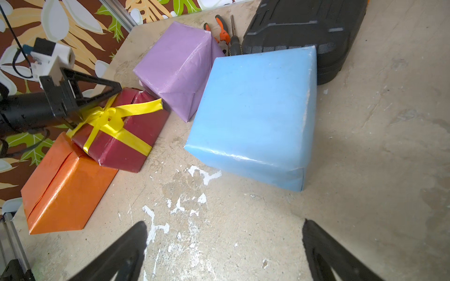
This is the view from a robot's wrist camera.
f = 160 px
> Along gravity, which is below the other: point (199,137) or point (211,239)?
point (211,239)
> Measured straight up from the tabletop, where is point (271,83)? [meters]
0.080
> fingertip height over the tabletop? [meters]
0.122
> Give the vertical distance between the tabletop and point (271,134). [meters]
0.079
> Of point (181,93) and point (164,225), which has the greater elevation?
point (181,93)
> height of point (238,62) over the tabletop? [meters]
0.080
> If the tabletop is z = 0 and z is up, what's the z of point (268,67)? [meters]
0.080
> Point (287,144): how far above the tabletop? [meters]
0.078
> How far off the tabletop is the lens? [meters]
0.221
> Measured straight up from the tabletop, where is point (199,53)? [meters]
0.073
